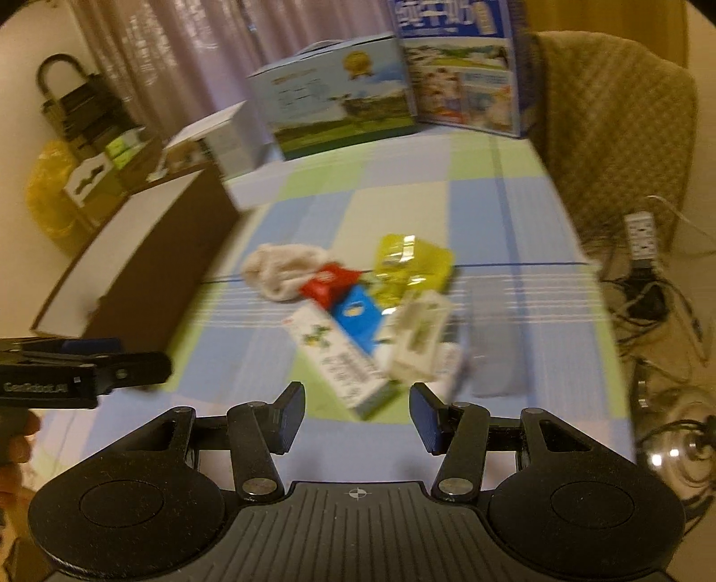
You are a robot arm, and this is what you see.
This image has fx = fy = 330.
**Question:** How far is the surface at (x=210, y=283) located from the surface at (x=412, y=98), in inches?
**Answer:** My estimate is 18.7 in.

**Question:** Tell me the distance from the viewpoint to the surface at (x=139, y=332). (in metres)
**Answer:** It's about 0.347 m away.

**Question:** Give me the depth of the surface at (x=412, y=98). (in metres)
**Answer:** 0.521 m, roughly.

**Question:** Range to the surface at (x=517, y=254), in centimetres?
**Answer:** It's 33.8 cm away.

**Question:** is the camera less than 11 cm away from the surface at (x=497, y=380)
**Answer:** no

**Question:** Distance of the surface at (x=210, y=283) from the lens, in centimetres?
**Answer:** Looks like 45.1 cm.

